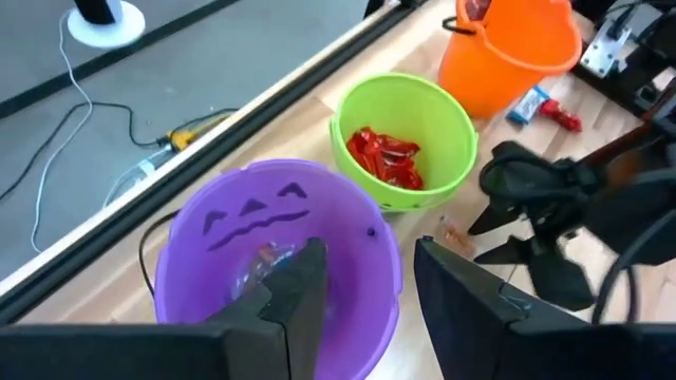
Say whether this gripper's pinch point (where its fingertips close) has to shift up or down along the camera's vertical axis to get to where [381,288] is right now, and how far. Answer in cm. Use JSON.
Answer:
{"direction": "down", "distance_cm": 5.8}

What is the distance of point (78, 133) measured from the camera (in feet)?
4.163

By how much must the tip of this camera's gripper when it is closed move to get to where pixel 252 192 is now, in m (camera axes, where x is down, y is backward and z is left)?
(-0.020, -0.194, 0.088)

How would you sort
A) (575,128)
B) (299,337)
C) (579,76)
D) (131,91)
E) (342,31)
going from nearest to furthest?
(299,337) → (575,128) → (579,76) → (131,91) → (342,31)

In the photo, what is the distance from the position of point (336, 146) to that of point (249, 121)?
0.517ft

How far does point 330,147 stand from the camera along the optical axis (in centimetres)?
45.3

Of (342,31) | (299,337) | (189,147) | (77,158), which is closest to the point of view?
(299,337)

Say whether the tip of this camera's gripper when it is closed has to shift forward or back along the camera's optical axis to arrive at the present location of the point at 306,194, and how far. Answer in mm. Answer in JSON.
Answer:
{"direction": "forward", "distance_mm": 210}

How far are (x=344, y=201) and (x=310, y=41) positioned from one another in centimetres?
157.8

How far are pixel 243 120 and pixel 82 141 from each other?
1.179 meters

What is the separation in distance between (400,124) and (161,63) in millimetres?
1430

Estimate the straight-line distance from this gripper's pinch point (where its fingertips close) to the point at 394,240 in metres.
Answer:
0.162

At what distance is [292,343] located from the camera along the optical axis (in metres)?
0.063

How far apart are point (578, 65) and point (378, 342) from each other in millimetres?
633

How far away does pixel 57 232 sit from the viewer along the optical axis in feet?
3.647

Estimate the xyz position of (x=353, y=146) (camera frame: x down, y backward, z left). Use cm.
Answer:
(-5.7, -41.4, -1.5)

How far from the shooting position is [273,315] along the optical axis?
0.201ft

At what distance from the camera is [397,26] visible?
57.9cm

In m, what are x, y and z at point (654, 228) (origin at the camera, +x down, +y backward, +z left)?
(0.023, -0.226, -0.209)

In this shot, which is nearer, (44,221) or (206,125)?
(44,221)

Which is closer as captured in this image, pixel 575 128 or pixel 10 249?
pixel 575 128

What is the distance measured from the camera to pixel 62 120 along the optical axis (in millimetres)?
1278

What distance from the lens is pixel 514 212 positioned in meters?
0.313

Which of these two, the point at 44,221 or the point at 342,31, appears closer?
the point at 44,221

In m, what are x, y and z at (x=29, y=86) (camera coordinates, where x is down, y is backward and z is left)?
(-0.417, -1.314, 1.211)

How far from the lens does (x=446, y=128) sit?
0.389 meters

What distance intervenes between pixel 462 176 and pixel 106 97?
151.4 centimetres
